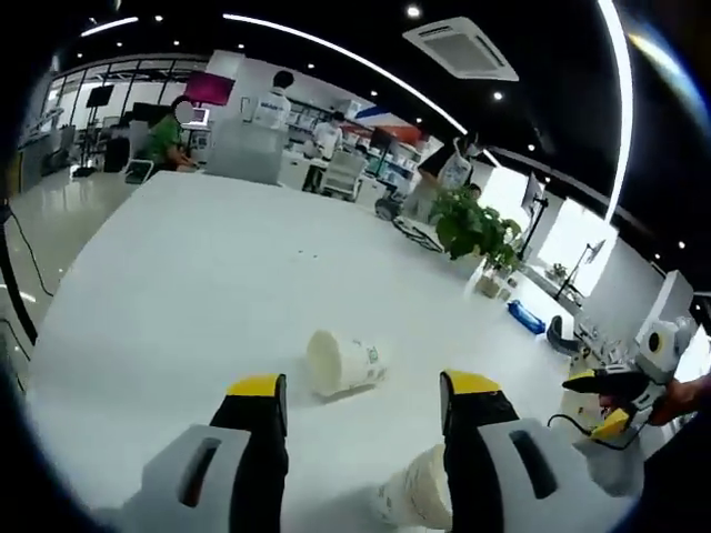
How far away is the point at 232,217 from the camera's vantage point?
1.751ft

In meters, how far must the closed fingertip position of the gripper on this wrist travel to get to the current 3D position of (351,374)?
0.10

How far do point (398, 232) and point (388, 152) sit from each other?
11.726ft

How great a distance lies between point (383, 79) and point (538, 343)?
541.9 centimetres

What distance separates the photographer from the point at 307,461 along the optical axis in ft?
0.52

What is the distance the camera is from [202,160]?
2.98 metres

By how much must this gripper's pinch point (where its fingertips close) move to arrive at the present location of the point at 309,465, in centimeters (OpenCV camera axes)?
(-4.5, 13.2, 3.1)

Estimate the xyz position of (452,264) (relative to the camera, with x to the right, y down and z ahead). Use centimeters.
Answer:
(37.7, -1.1, 92.5)

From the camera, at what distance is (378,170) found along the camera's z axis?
419.9 cm

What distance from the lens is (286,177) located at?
2.52 metres

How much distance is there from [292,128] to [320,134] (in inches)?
42.83

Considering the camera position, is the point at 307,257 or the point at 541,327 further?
the point at 541,327

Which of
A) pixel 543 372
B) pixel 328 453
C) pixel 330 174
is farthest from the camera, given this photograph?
pixel 330 174

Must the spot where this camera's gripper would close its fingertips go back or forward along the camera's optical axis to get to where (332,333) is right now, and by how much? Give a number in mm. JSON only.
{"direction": "forward", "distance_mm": 114}

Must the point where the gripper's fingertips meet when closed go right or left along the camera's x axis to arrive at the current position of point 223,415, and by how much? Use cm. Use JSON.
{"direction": "left", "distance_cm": 4.9}

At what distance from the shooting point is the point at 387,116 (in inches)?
199.65

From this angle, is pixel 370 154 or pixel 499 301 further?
pixel 370 154

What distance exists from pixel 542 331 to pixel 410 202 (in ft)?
3.99

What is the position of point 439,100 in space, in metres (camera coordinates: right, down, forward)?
(1.583, -3.395, 3.718)

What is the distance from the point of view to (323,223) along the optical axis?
0.74m

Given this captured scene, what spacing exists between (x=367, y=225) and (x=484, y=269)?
49.4cm

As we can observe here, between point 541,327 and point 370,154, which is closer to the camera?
point 541,327

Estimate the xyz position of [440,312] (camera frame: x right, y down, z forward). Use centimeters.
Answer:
(18.3, 10.5, 51.8)

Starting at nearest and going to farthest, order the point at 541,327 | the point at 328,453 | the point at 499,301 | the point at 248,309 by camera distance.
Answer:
1. the point at 328,453
2. the point at 248,309
3. the point at 541,327
4. the point at 499,301

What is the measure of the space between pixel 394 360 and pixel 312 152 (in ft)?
12.75

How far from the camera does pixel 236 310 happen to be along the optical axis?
0.29m

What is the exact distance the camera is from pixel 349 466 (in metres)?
0.17
